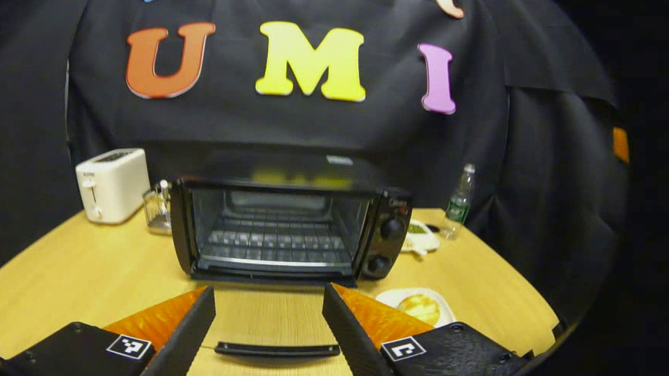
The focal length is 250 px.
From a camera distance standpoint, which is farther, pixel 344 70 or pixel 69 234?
pixel 344 70

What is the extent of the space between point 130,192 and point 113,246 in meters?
0.171

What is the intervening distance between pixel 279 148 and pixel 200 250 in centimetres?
43.2

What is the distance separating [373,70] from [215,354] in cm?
85.9

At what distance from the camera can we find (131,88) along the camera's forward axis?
49.8 centimetres

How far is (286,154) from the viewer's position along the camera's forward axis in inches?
27.12

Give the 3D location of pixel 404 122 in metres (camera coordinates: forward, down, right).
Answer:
(0.747, -0.235, 0.236)

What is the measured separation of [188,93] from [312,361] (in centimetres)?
75.6

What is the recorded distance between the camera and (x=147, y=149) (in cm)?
56.7

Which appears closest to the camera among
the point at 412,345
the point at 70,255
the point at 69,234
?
the point at 412,345

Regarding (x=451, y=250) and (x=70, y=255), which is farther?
(x=451, y=250)

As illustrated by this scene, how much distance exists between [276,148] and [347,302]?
24.10 inches

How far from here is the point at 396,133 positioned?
29.66 inches

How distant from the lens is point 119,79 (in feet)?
1.543

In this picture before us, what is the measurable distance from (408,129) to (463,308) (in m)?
0.609

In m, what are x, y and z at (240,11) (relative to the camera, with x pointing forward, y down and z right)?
(0.535, -0.632, -0.245)

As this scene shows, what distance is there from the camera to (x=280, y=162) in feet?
1.311

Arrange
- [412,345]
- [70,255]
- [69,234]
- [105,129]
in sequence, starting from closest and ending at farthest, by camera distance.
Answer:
[412,345] < [70,255] < [69,234] < [105,129]

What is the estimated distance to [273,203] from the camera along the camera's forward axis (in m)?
0.498

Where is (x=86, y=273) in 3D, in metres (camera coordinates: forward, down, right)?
(0.227, 0.175, -0.406)

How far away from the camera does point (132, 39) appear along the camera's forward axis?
0.438 metres

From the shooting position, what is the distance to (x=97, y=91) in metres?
0.451
